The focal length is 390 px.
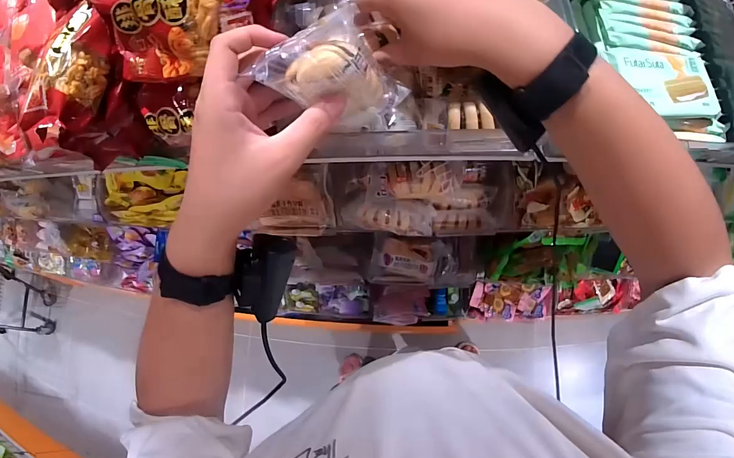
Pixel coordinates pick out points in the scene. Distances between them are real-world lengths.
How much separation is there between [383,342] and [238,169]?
1.374 m

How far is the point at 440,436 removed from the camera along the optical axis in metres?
0.277

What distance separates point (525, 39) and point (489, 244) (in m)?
0.595

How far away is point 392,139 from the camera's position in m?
0.381

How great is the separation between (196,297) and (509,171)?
43.2 centimetres

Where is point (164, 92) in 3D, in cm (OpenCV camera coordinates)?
(-17.2, -11.4, 28.0)

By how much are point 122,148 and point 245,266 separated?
0.615 feet

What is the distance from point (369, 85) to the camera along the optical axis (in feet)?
0.860

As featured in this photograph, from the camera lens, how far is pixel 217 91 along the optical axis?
21.1 centimetres

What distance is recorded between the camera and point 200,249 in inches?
9.39

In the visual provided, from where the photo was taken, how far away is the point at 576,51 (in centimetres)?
18.9

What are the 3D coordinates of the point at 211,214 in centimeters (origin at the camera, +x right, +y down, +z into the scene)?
(-9.7, -0.8, 22.8)

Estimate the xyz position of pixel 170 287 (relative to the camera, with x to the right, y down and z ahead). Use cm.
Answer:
(-13.7, 4.4, 24.5)

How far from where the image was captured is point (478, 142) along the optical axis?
33.2 centimetres

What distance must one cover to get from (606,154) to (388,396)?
291 millimetres

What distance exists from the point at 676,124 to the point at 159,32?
0.470 metres

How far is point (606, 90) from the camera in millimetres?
192

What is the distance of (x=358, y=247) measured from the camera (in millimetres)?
888
